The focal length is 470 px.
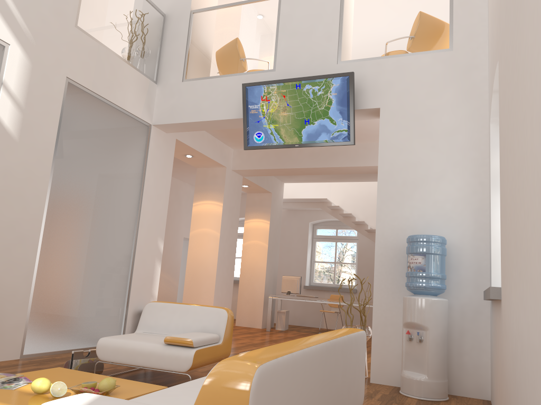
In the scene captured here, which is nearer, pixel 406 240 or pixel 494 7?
pixel 494 7

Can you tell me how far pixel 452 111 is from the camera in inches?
198

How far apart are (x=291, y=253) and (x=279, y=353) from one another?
1062cm

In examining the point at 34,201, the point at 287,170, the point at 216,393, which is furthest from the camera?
the point at 287,170

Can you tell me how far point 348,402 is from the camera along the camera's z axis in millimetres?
2600

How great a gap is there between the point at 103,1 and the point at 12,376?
445cm

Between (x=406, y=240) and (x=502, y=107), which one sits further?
(x=406, y=240)

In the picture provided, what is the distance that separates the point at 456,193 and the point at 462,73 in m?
1.33

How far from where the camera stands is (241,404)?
133cm

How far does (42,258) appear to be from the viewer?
16.0ft

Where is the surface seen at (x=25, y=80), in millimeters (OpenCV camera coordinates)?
(-2444, -1213, 4667)

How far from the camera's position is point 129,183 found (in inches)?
242

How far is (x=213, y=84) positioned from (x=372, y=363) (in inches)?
157

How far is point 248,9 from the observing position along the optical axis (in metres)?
6.34

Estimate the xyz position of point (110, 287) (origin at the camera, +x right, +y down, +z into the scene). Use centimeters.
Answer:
(-199, 106, 582)

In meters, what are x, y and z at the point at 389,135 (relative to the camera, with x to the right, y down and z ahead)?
(1.33, -0.75, 5.23)

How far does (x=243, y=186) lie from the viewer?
33.0ft

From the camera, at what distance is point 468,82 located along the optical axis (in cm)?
502

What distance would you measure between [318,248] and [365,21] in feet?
30.2

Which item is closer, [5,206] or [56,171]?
[5,206]

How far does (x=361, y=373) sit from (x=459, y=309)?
2.12 metres

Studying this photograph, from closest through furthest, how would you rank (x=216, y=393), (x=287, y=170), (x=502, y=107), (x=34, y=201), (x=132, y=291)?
(x=216, y=393) → (x=502, y=107) → (x=34, y=201) → (x=132, y=291) → (x=287, y=170)

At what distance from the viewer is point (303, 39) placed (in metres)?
5.90
